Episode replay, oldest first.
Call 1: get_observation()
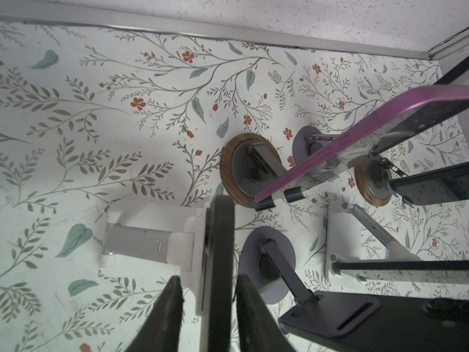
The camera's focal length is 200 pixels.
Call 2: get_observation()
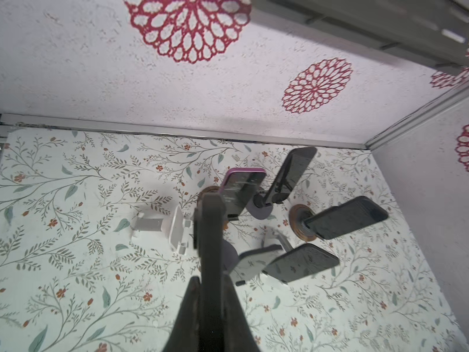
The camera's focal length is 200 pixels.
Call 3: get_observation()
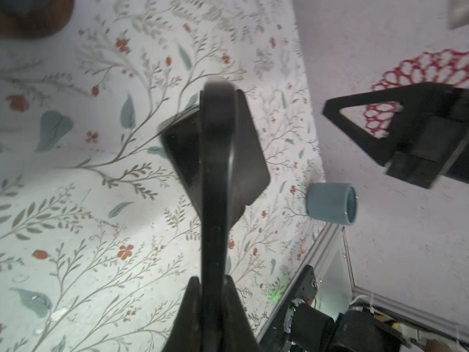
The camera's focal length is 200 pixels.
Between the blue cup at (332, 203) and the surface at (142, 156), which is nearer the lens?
The surface at (142, 156)
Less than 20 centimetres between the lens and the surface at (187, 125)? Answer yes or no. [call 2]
No
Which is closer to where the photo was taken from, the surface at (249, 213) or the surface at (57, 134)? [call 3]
The surface at (57, 134)
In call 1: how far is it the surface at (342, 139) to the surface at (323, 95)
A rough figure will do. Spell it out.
Twenty-nine centimetres
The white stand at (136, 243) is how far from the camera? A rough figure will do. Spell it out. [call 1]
Fifteen centimetres
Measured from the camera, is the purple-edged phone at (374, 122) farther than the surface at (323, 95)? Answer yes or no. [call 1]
No
